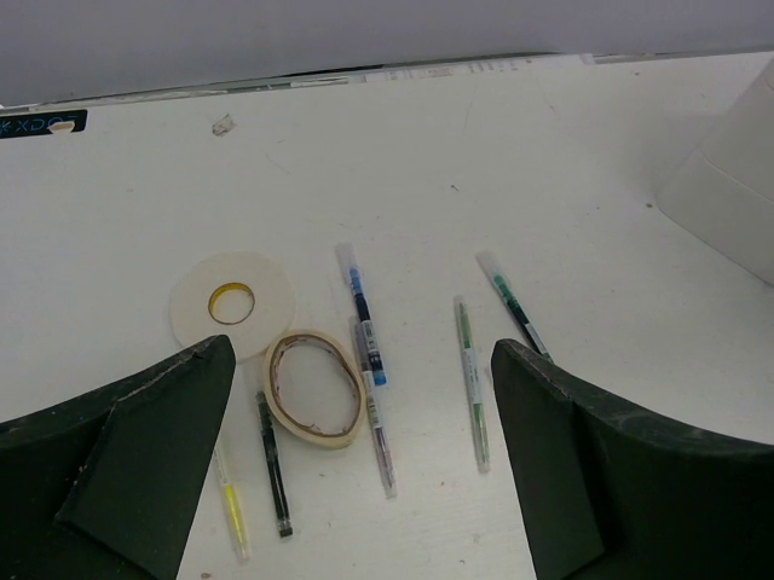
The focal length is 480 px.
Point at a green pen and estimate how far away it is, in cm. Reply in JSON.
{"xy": [463, 320], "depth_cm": 42.8}
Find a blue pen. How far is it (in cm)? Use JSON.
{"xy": [345, 253], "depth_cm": 46.0}
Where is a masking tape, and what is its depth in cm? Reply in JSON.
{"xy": [292, 338], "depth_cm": 40.9}
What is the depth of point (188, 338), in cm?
41.1
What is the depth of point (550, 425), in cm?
9.9
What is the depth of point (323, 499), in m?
0.363
